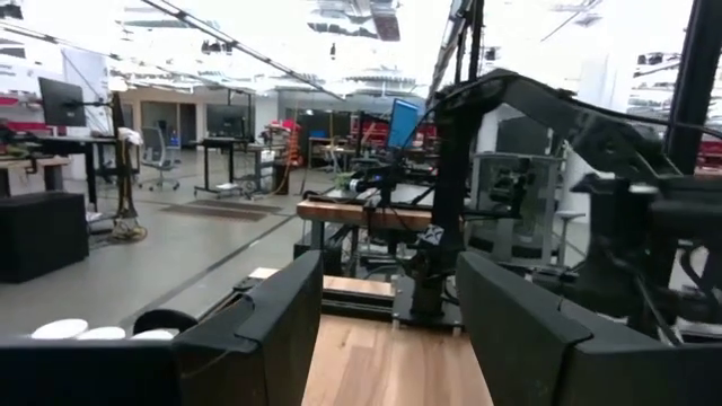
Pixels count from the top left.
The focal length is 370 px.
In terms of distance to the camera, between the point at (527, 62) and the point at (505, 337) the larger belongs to the point at (527, 62).
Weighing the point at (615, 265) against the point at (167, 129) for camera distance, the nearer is the point at (615, 265).
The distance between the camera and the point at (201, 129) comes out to 5.24 metres.
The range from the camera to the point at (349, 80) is 5.14 metres.
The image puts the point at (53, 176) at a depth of 3.06 metres.
